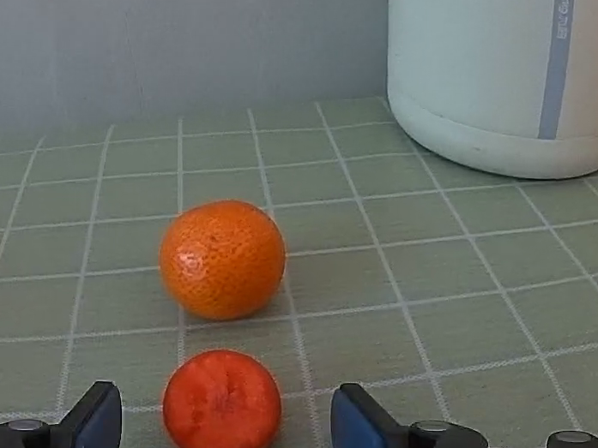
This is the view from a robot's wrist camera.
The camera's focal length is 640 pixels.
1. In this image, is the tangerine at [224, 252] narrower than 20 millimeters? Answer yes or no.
no
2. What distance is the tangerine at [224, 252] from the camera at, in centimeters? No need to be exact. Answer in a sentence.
The tangerine at [224, 252] lies at roughly 20 centimeters from the camera.
